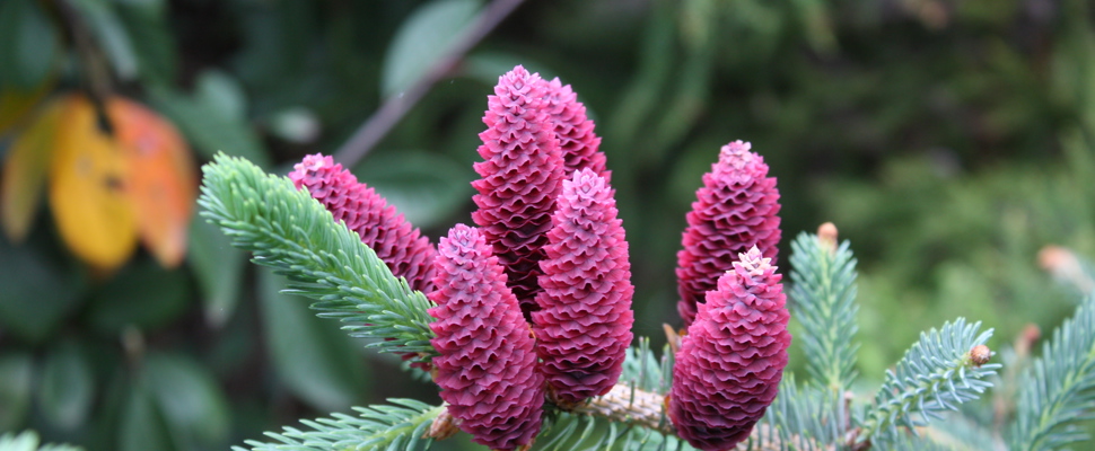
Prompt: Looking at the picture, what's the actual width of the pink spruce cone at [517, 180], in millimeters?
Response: The physical width of the pink spruce cone at [517, 180] comes out to 14 mm.

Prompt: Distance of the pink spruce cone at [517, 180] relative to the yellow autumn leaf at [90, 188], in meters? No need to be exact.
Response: The direct distance between the yellow autumn leaf at [90, 188] and the pink spruce cone at [517, 180] works out to 0.23 m.

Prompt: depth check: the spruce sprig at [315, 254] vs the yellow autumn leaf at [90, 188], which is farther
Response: In terms of distance to the camera, between the spruce sprig at [315, 254] and the yellow autumn leaf at [90, 188] the larger belongs to the yellow autumn leaf.

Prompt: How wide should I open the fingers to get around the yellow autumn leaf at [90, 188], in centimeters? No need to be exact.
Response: In reality, the yellow autumn leaf at [90, 188] is 3 cm wide.

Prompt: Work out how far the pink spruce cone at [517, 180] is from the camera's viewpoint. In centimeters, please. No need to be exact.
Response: The pink spruce cone at [517, 180] has a depth from the camera of 15 cm.

